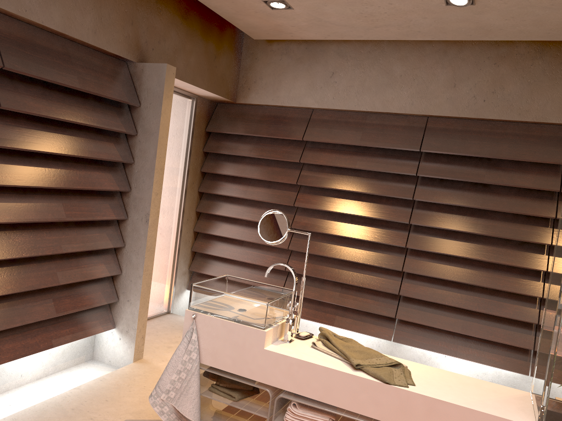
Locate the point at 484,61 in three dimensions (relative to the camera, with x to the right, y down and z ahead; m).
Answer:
(1.52, -1.12, 3.63)

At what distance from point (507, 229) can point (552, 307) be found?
1899 mm

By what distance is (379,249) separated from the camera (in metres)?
3.95

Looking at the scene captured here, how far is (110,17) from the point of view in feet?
9.81

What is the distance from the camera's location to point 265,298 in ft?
8.20

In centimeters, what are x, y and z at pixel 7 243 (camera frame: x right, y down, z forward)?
(-142, 17, 253)

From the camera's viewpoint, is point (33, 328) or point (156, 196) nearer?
point (33, 328)

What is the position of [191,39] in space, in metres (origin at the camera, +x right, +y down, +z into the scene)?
(-0.69, -1.32, 3.75)

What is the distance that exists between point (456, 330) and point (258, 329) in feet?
6.90

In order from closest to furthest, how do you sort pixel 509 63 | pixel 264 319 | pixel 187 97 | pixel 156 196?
1. pixel 264 319
2. pixel 156 196
3. pixel 509 63
4. pixel 187 97

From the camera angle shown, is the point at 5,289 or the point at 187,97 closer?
the point at 5,289

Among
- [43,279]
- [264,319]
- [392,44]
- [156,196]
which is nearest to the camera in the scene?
[264,319]

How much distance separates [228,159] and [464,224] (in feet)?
7.02

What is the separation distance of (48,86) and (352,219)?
8.02ft

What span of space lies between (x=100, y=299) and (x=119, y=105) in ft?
4.18

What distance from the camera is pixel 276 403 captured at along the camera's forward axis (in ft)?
6.88

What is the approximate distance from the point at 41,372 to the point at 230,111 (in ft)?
8.78

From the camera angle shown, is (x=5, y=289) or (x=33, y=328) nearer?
(x=5, y=289)

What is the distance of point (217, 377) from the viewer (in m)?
2.40

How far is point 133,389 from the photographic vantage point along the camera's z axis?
2897 mm

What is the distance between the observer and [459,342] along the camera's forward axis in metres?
3.70

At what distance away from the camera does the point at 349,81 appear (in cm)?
405

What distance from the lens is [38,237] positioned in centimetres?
271
